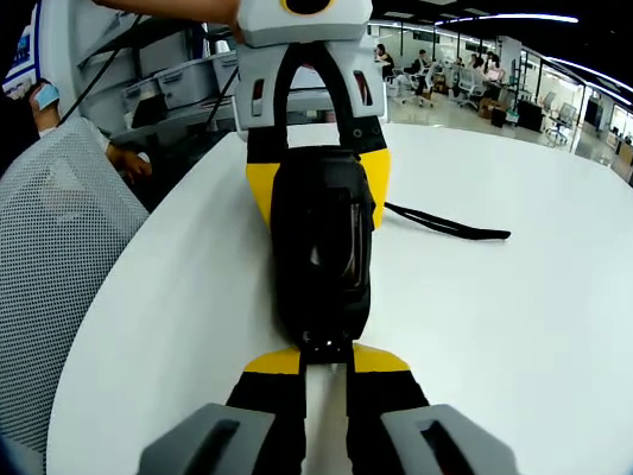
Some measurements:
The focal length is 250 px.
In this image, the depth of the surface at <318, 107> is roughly thirty-three inches.
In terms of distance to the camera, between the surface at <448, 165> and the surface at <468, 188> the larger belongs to the surface at <448, 165>.
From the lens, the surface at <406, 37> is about one hundred fifty-six inches away.
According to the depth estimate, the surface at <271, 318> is six inches from the camera.
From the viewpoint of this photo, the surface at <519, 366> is four inches away.
